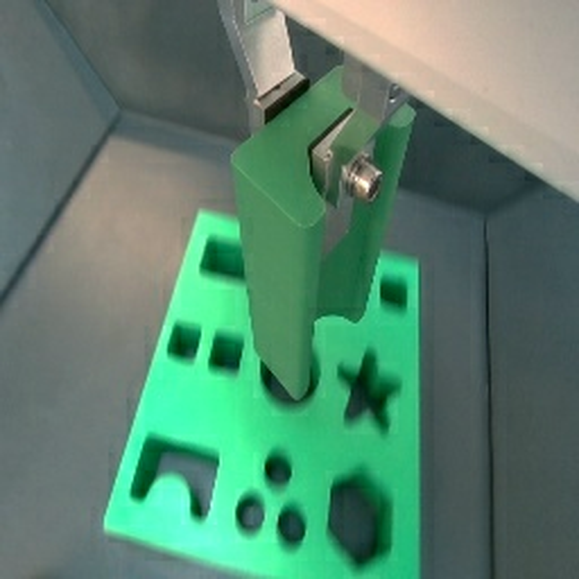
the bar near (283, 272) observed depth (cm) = 12.7
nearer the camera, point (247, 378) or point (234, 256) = point (247, 378)
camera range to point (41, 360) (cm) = 35.3
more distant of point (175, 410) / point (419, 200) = point (419, 200)
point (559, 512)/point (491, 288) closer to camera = point (559, 512)
